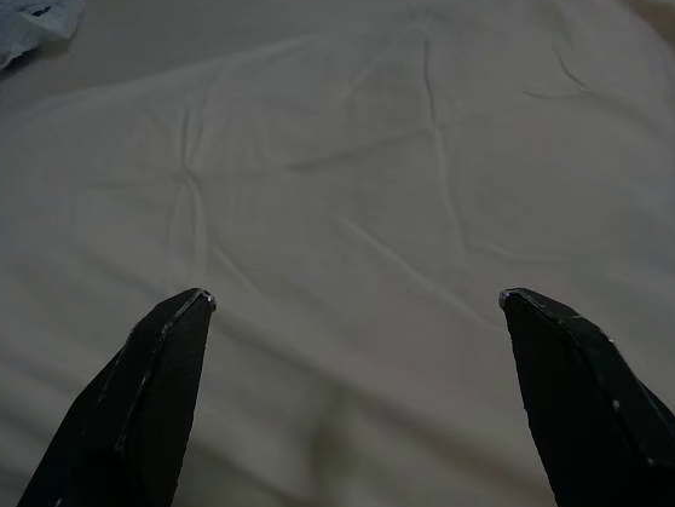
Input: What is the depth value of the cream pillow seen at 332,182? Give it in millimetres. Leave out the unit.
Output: 260
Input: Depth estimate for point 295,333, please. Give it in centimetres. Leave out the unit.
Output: 22.6
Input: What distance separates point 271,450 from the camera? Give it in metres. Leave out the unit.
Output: 0.212
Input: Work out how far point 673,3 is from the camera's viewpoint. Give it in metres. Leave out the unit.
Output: 0.288
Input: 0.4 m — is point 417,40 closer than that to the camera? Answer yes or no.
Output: Yes
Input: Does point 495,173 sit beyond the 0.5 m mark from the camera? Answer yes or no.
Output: No
